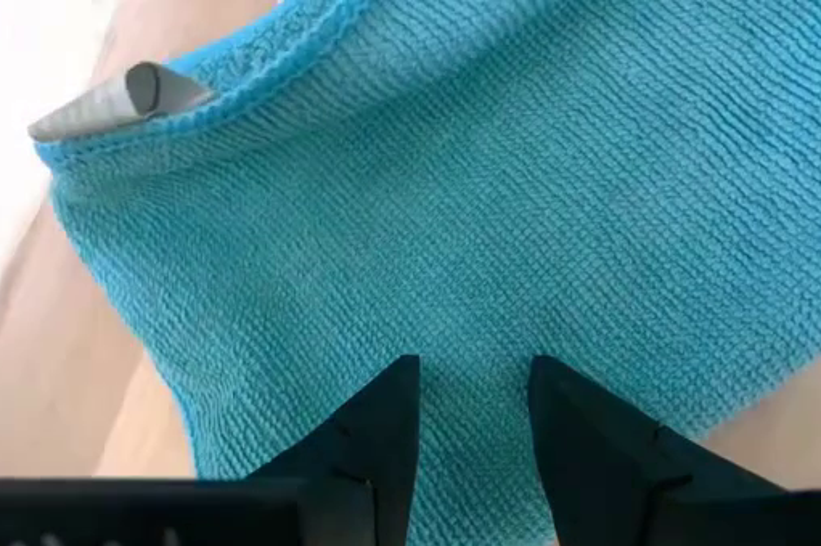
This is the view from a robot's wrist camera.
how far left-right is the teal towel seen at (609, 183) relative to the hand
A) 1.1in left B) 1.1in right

B) 1.1in right

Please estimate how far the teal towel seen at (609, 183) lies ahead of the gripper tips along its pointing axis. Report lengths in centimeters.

1.4cm

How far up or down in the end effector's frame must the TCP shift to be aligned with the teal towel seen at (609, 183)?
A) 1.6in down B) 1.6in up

B) 1.6in up

